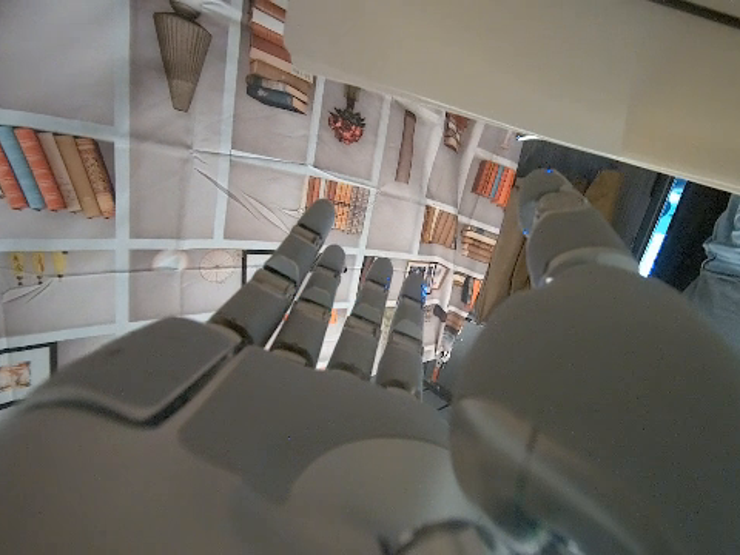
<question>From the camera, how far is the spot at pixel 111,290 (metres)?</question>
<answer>0.568 metres.</answer>
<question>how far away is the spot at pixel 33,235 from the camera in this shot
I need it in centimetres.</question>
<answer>48.9 centimetres.</answer>
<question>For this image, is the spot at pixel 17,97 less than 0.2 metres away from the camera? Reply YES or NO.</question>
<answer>NO.</answer>
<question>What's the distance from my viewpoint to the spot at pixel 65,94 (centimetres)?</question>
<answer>46.6 centimetres.</answer>
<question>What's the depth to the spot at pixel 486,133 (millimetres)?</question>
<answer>1062 millimetres.</answer>
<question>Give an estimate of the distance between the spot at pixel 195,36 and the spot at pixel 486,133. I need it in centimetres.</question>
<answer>81.8 centimetres.</answer>
